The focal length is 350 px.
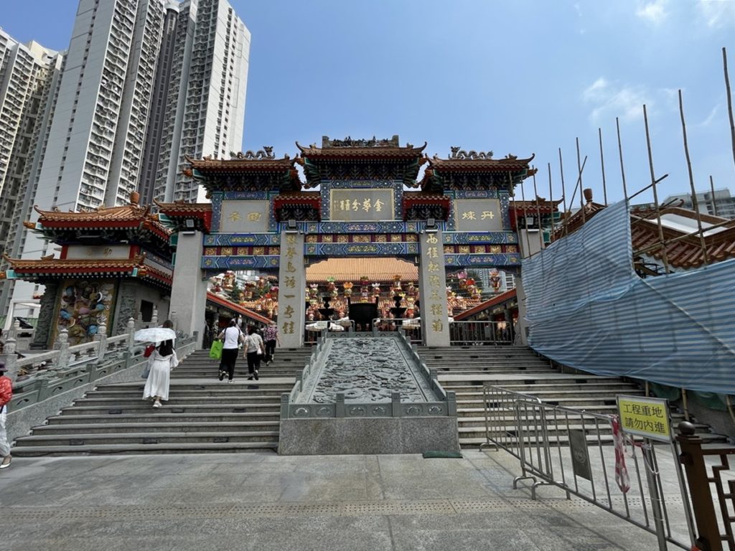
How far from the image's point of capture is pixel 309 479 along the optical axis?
4699 mm

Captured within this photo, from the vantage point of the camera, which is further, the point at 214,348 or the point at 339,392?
the point at 214,348

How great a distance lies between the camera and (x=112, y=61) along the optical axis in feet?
185

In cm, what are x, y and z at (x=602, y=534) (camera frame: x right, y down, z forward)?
(213, 236, 317)

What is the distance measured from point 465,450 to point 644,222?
953cm

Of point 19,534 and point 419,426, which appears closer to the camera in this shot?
point 19,534

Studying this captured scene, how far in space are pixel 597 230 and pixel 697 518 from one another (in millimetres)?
8711

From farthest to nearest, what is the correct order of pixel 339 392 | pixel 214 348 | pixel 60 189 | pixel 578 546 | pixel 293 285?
pixel 60 189
pixel 293 285
pixel 214 348
pixel 339 392
pixel 578 546

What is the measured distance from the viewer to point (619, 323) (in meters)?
8.61

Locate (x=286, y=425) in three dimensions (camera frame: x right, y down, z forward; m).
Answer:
(-1.41, 2.61, 6.10)

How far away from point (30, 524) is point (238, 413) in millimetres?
3962

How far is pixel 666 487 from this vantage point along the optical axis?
4473mm

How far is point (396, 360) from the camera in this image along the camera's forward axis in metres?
10.1

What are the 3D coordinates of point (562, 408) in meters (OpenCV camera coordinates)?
(2.12, 1.45, 3.80)

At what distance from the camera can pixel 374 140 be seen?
17.3m

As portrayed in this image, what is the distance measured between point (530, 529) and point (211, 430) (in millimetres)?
5879

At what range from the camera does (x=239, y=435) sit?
262 inches

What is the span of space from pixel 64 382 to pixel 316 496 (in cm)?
747

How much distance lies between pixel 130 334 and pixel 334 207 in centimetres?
950

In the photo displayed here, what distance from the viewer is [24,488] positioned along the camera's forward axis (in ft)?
14.9

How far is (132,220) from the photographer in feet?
51.5

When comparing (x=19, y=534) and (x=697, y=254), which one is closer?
(x=19, y=534)

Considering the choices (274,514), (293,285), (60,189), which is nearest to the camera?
(274,514)
